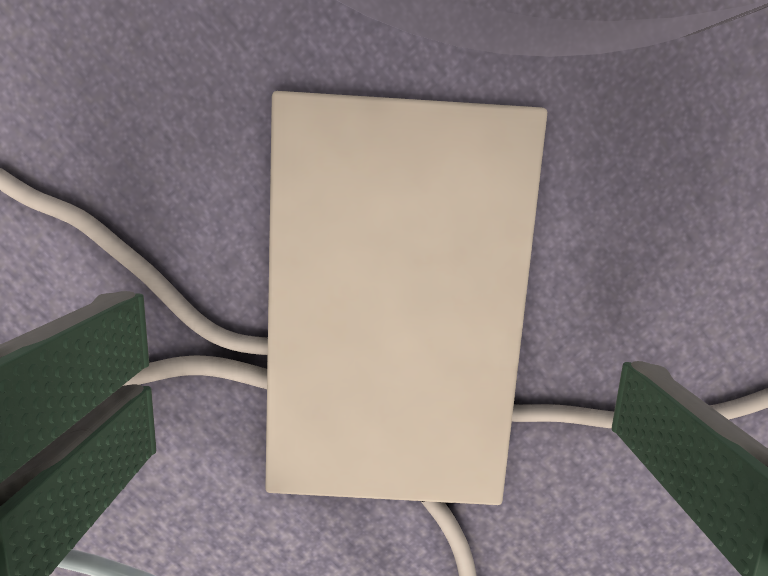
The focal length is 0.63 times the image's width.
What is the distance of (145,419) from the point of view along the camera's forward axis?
0.170 metres

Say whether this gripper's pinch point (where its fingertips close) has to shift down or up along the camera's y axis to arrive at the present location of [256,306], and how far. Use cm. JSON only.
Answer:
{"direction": "up", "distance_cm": 2.7}

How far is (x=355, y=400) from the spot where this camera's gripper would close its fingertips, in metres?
0.028

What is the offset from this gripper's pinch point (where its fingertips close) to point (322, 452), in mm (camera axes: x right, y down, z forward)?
(-25, 33, 28)

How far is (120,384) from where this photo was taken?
15.4 centimetres

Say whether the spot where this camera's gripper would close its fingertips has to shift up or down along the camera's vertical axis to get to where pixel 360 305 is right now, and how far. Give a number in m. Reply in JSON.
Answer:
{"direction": "up", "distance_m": 0.028}

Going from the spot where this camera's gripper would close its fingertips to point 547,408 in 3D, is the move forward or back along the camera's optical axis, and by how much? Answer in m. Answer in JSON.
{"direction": "forward", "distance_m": 0.031}

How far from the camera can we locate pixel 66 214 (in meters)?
0.184

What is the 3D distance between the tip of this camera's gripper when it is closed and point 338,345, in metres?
0.029

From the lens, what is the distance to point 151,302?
20.0 cm

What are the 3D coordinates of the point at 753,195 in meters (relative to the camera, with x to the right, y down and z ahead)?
(0.140, -0.035, 0.186)

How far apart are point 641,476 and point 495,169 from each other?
0.494ft

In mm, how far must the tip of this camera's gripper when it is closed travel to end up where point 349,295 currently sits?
38

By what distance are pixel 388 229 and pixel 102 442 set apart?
0.115 meters

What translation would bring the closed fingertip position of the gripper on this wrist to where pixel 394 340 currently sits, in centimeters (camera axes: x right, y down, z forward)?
(0.4, -1.4, 1.9)

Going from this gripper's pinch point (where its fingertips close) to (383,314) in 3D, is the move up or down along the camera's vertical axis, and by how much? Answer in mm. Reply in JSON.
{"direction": "up", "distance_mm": 24}

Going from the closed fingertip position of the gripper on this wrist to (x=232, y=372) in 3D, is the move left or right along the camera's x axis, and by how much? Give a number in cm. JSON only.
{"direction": "left", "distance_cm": 6.1}

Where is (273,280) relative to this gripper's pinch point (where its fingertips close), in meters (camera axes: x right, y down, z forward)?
(-0.042, -0.037, 0.015)

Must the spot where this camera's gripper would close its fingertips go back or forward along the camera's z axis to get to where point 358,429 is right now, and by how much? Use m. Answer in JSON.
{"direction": "forward", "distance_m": 0.026}

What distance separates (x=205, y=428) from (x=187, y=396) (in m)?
0.016
